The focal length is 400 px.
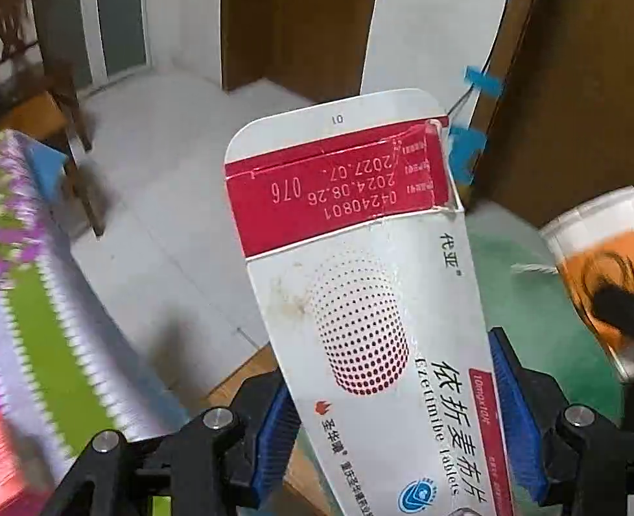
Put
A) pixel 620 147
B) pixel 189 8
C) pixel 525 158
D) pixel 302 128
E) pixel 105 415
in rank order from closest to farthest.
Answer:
1. pixel 302 128
2. pixel 105 415
3. pixel 620 147
4. pixel 525 158
5. pixel 189 8

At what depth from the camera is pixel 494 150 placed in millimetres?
1233

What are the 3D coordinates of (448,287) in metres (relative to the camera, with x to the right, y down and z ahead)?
(0.028, 0.006, 0.082)

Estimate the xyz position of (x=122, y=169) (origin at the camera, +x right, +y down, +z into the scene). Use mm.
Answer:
(-830, -351, 1499)

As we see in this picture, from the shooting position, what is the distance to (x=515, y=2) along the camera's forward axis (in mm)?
767

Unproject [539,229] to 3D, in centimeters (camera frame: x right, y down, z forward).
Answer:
(83.1, -10.6, 132.8)

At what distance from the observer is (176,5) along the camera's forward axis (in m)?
1.83

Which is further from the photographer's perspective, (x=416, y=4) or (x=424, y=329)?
(x=416, y=4)

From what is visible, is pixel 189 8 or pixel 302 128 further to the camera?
pixel 189 8

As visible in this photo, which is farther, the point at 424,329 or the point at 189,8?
the point at 189,8

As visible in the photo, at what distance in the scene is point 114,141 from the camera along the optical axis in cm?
163.1

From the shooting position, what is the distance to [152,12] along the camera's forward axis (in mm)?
1813

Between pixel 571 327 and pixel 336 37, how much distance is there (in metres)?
1.59

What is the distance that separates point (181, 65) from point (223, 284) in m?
1.65

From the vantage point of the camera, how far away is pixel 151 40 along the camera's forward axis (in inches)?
76.34

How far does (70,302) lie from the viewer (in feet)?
0.80

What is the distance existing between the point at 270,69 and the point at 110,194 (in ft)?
3.45

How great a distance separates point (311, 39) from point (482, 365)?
1826mm

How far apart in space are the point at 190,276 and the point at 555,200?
125.3 centimetres

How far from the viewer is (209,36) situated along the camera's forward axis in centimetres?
177.8

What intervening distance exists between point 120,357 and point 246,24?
75.09 inches

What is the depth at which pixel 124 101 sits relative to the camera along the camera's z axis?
1878 millimetres

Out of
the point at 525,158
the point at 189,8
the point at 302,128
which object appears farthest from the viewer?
the point at 189,8
